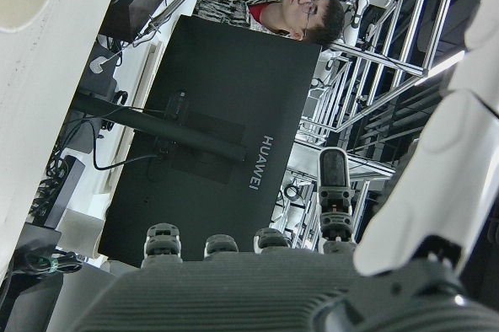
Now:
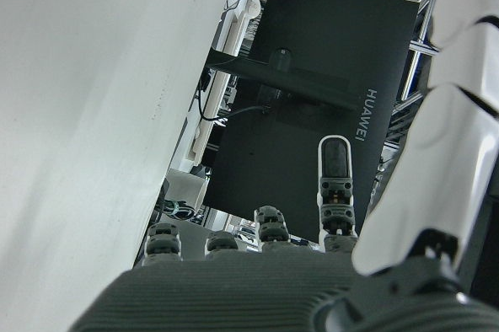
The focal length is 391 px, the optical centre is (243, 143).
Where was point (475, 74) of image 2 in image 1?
moved
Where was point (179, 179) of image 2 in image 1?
[76, 224]
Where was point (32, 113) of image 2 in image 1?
out of view
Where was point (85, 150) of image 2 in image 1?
out of view
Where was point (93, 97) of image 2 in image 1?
out of view
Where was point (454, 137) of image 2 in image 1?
moved
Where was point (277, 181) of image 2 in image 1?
hidden
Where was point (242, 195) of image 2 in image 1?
[136, 244]
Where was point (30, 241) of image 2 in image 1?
out of view
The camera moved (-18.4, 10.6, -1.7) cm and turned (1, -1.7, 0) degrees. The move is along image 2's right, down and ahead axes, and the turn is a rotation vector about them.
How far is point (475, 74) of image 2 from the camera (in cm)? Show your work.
In image 1: it moved, so can't triangulate
Depth by eye ≈ 8.3 cm
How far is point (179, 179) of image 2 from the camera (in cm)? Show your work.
In image 1: (76, 224)
Lens distortion: small
With the camera's turn undone = (76, 224) rotated by (-1, 1.7, 0) degrees = (89, 230)
Shift in x = 89 - 179 = -90 px
Pixels from centre = 89 - 243 = -154 px
Depth = (focal length × move right - pixels from centre × move ahead) / shift = (391 × (-18.4) - (-154) × (-1.7)) / (-90) = (-7194.4 - 261.8) / (-90) = -7456.2 / (-90) = 82.8 cm
